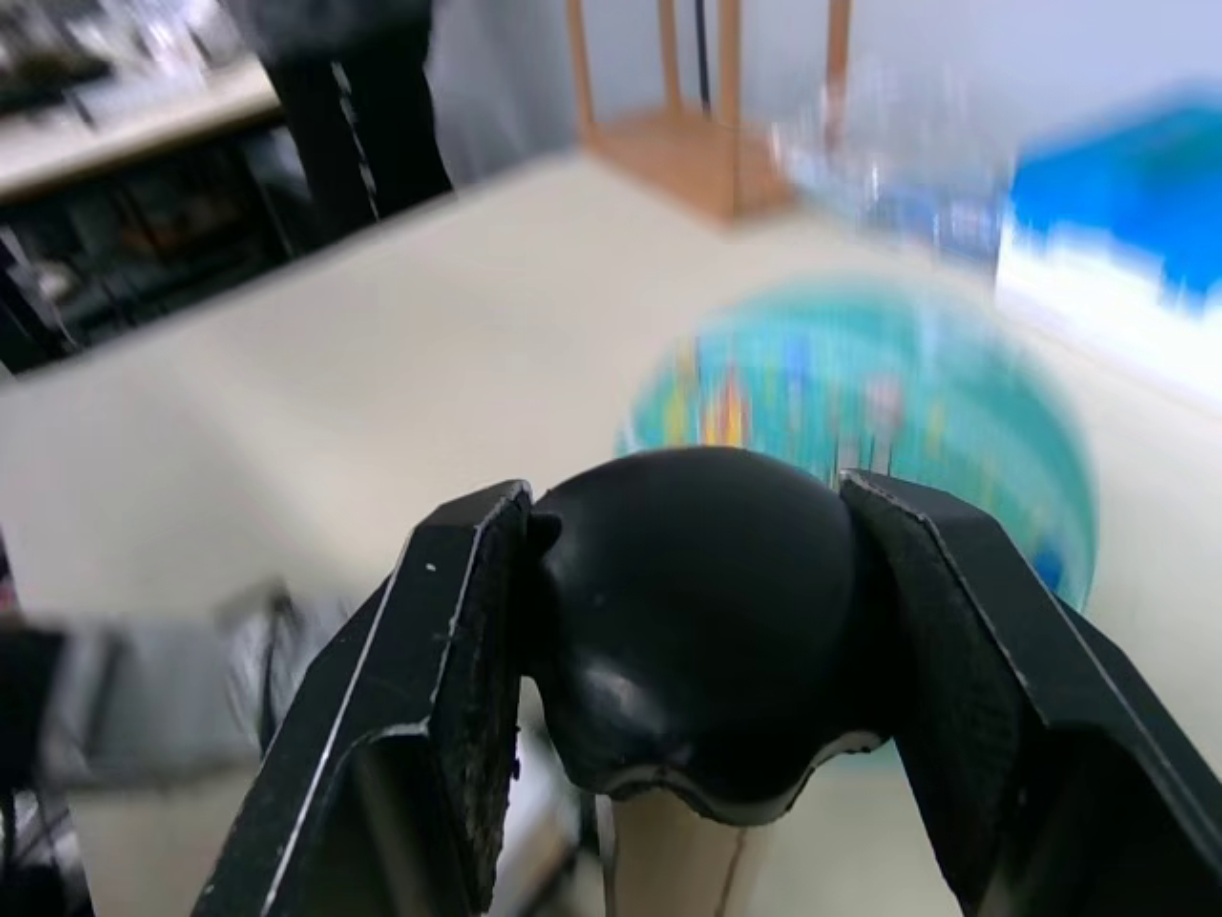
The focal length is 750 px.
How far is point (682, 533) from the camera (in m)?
0.08
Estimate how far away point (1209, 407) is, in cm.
42.6
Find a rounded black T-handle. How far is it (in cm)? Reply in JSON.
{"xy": [711, 635], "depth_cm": 7.2}
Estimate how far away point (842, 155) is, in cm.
68.0
